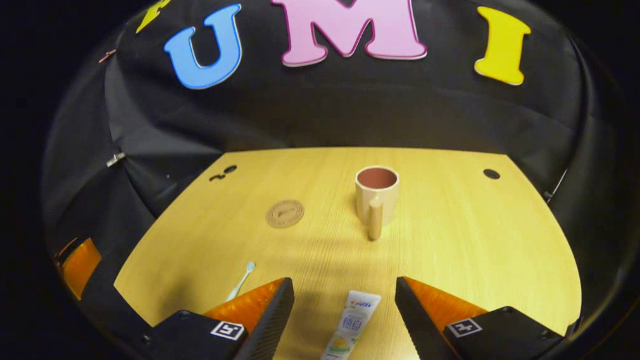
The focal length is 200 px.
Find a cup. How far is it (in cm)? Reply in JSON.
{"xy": [376, 194], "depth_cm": 32.5}
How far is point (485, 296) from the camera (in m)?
0.210
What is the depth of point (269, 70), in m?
0.436
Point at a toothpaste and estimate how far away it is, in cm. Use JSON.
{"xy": [348, 333], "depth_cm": 21.1}
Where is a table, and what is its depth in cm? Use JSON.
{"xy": [473, 261], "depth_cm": 26.9}
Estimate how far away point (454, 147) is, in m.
0.575
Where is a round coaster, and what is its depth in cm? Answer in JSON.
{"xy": [284, 213], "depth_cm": 43.3}
